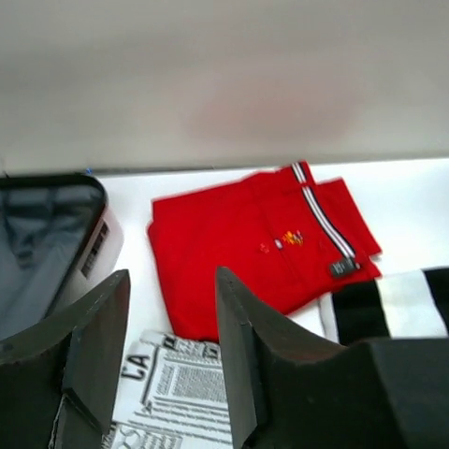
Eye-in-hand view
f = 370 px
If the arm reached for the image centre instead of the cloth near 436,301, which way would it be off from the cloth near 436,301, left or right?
left
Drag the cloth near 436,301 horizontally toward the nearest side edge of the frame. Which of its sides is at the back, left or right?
left
